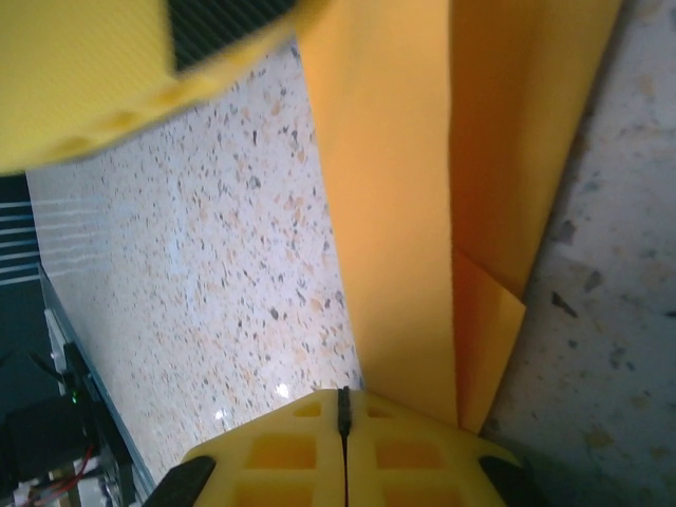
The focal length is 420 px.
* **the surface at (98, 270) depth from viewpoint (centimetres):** 29.0
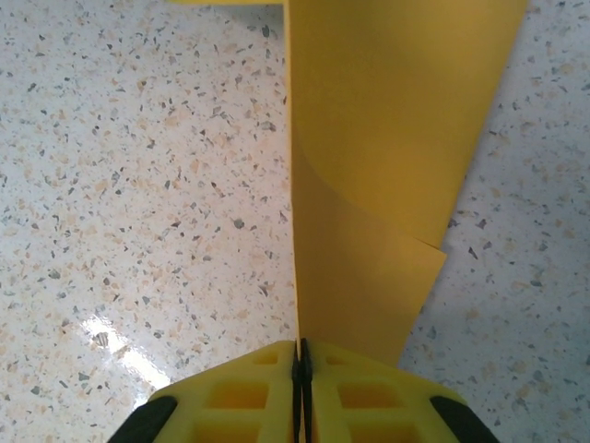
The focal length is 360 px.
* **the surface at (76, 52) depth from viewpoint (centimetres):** 14.5
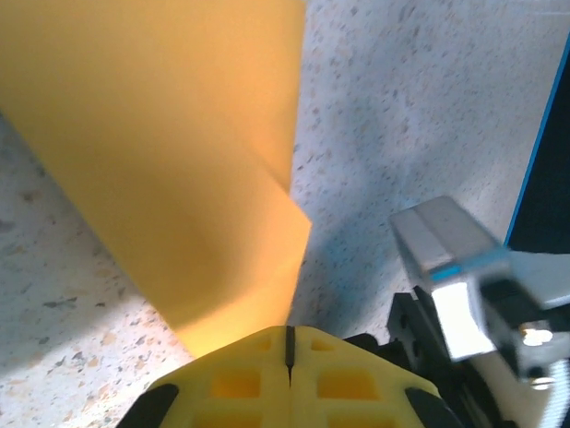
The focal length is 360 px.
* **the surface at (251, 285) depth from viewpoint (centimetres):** 12.4
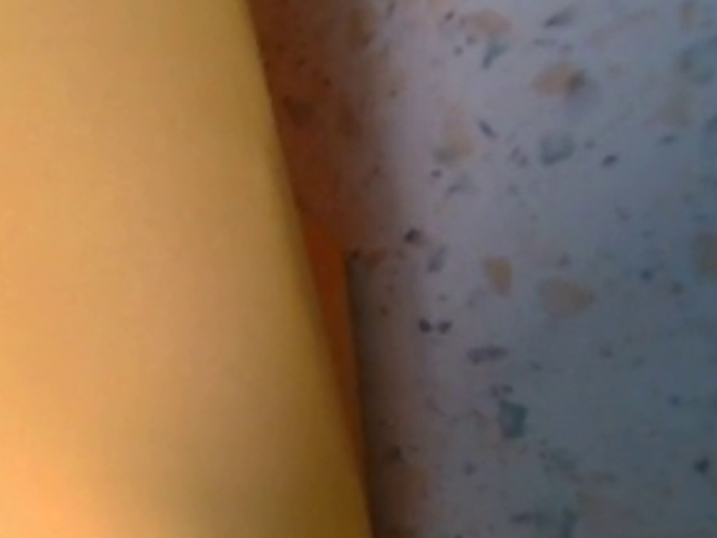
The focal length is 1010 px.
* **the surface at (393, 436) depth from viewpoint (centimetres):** 7.2
